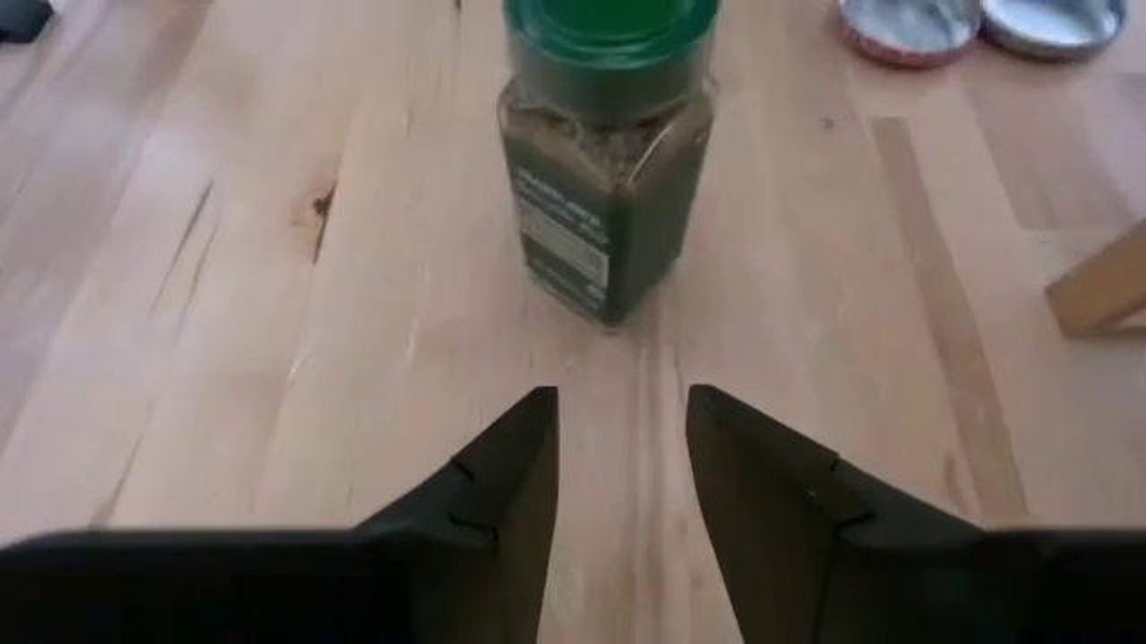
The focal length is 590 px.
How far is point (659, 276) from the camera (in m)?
0.194
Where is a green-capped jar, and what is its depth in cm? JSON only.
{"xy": [609, 151], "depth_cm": 12.8}
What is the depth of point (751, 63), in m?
0.260
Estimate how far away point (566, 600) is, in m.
0.164
